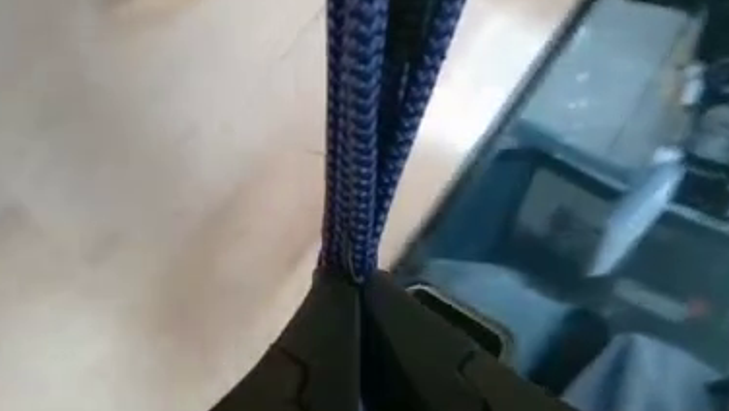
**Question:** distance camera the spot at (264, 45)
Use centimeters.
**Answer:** About 14.0 centimeters.

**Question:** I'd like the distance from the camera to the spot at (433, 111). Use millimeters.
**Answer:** 221 millimeters.

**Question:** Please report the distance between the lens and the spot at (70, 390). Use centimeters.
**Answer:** I'd say 13.5 centimeters.

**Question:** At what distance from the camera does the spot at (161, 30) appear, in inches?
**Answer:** 4.6 inches.

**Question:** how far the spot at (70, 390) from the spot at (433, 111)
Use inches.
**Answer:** About 5.7 inches apart.

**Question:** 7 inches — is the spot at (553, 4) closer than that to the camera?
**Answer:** No.

